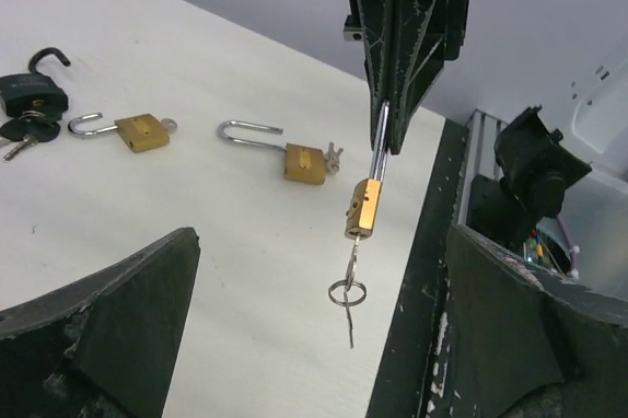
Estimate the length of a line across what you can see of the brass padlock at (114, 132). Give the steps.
True span ≈ 9.7 cm
Opposite edges: (70, 131), (168, 134)
Apparent span = √((168 − 70)² + (134 − 131)²) = 98 px
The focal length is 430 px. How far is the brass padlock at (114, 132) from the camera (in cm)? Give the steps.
Depth = focal length × true span ÷ apparent span = 430 × 9.7 ÷ 98 = 42.6 cm
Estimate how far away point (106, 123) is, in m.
0.468
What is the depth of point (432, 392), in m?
0.343
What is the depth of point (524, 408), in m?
0.092
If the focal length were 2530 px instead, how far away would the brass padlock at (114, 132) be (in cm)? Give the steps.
Depth = focal length × true span ÷ apparent span = 2530 × 9.7 ÷ 98 = 250.4 cm
